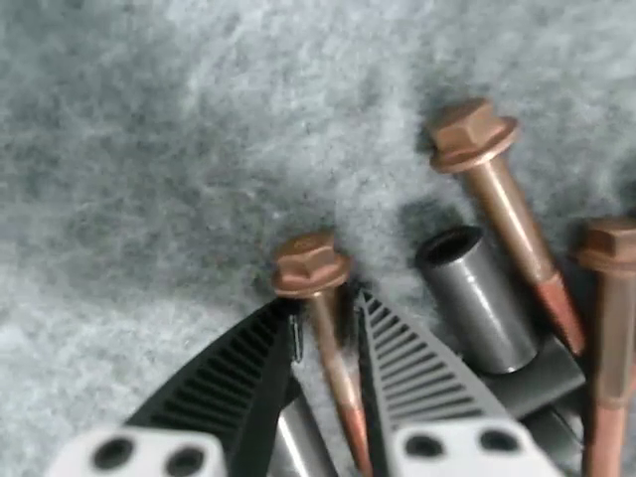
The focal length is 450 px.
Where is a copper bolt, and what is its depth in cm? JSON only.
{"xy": [310, 265], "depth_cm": 11.1}
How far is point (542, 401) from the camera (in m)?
0.12
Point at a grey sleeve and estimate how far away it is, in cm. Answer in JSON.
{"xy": [475, 308], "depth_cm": 11.2}
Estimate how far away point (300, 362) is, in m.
0.13
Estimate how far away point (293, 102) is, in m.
0.11
